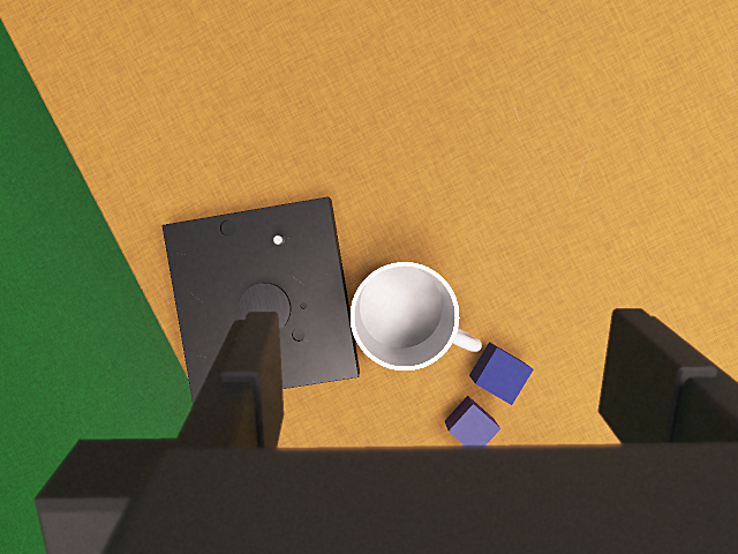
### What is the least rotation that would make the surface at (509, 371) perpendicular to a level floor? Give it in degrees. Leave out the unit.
90

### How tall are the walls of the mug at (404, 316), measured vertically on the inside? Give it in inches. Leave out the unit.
3

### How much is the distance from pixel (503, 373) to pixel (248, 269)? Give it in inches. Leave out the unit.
9

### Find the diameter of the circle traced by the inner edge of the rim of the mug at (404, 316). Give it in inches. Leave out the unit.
3

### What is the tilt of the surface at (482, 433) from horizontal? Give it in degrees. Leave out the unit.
0

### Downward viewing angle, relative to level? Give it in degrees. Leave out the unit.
88

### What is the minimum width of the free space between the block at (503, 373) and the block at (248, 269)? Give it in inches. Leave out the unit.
4

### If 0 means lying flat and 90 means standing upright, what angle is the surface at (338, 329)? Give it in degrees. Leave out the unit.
0

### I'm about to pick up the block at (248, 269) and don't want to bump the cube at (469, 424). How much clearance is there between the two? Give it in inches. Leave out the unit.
3

